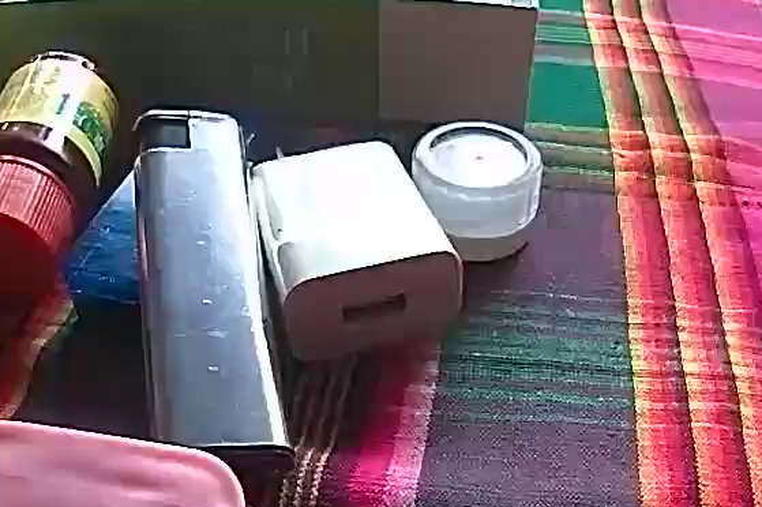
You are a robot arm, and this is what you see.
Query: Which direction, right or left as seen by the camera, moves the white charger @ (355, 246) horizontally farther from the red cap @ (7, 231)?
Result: right
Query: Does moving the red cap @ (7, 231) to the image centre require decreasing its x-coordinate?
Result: no
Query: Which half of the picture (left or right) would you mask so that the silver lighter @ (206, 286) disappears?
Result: left
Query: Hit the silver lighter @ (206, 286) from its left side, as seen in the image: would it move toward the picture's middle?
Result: yes
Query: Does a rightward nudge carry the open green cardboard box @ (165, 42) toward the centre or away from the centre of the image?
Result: toward the centre
